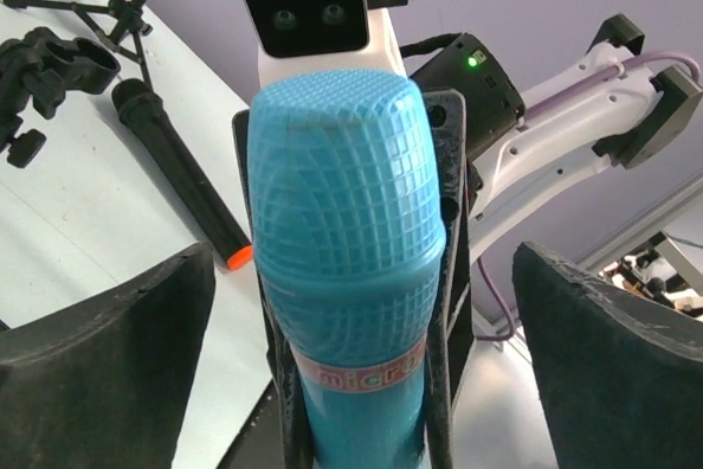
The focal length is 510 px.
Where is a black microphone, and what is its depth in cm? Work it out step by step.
Location: (144, 119)
Edges: (121, 83), (250, 259)
Apparent size = √((250 − 121)² + (259 − 83)²) = 218 px
Real size ≈ 24.0 cm
Distance from the camera = focal length × real size / apparent size = 510 × 24.0 / 218 = 56.1 cm
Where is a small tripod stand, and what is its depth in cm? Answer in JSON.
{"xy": [39, 65], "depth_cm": 24.1}
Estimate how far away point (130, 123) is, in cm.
54.8
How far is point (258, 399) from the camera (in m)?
0.444
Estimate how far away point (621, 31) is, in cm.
39.9
